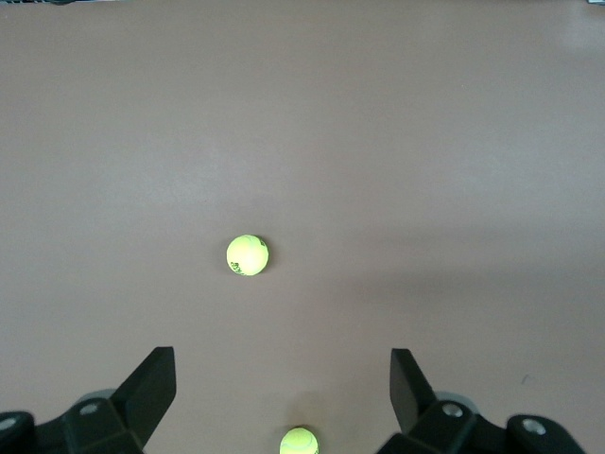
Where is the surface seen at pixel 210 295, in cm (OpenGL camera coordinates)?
(-17.0, -11.5, -65.3)

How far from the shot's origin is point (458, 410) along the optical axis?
0.103 metres

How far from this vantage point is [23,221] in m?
0.647

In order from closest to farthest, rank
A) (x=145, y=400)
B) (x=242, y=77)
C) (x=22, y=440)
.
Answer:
(x=22, y=440)
(x=145, y=400)
(x=242, y=77)

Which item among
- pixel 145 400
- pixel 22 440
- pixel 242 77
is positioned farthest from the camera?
pixel 242 77

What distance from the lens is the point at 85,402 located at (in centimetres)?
10.6

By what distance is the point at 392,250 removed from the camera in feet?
2.110

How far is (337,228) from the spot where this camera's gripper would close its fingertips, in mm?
487

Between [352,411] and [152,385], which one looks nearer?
[152,385]

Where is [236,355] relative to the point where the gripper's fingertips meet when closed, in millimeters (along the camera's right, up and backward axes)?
(-114, -162, -496)

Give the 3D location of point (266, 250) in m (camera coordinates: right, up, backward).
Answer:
(-0.066, -0.032, -0.615)

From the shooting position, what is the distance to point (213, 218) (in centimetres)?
64.3

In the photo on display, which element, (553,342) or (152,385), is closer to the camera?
(152,385)

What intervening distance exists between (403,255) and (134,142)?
50.9 centimetres

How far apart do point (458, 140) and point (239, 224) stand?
407mm

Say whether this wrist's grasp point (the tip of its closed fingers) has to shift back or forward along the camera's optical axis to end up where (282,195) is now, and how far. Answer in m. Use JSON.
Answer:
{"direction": "forward", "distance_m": 0.475}

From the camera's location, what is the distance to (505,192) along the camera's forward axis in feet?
2.080

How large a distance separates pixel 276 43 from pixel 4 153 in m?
0.514

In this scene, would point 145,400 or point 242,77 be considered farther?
point 242,77

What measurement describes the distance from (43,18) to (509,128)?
2.698ft

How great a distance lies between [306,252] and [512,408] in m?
0.471

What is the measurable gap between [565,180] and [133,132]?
75.6 centimetres

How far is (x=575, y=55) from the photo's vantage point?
0.617 m

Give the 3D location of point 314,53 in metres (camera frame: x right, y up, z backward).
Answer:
(0.015, 0.302, -0.621)

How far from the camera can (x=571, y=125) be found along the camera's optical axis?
62.5 cm

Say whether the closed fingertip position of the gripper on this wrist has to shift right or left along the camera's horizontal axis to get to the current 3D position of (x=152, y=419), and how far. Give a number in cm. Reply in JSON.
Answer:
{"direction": "left", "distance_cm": 4.3}

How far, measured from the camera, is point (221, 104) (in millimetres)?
629
